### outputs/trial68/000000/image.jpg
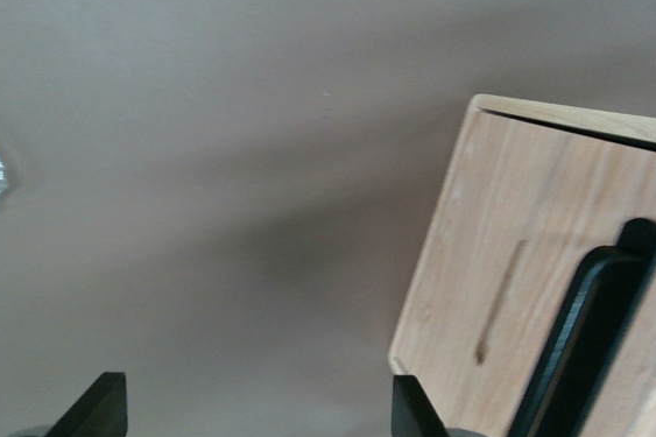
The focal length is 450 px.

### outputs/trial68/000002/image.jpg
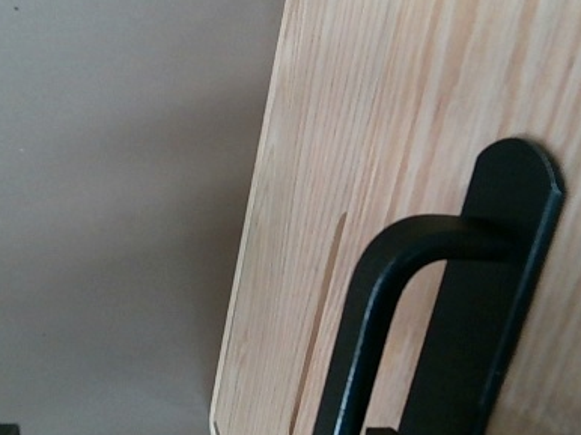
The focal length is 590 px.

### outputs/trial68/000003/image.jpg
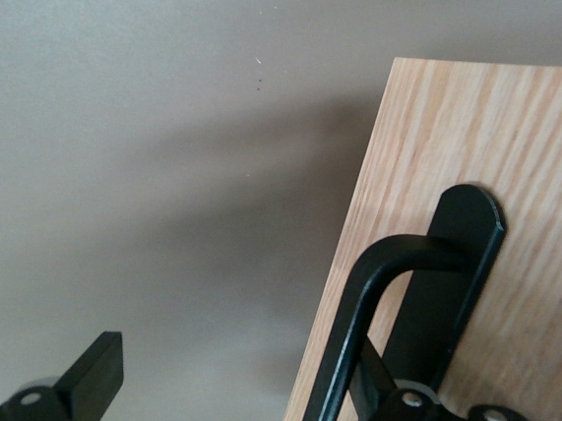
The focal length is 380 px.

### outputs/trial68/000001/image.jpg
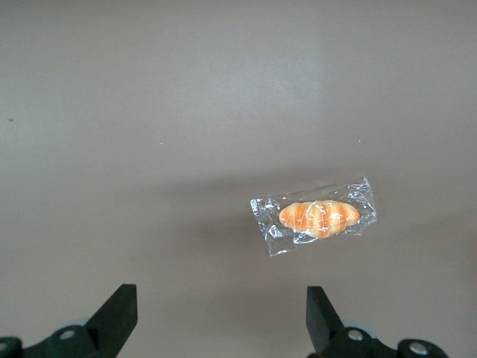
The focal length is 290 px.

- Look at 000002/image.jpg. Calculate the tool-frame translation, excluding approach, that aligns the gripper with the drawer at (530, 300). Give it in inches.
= 3.1 right, 1.6 up
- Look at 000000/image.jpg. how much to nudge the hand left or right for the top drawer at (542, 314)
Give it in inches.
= 8.0 right
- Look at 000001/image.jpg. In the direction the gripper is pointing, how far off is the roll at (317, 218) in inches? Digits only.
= 12.0
